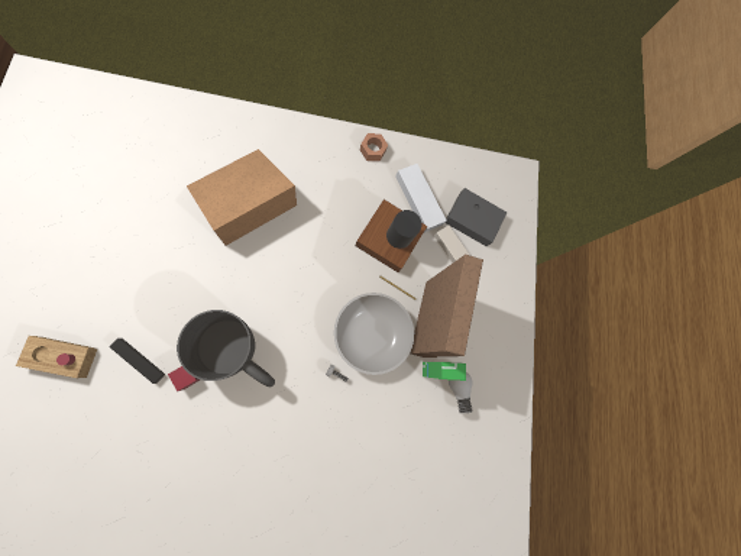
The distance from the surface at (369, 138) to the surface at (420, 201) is 11.1 centimetres.
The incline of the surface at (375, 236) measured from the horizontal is 0 degrees.
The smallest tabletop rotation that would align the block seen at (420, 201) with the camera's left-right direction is 65 degrees.
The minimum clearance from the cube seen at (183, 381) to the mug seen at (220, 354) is 0.8 centimetres.
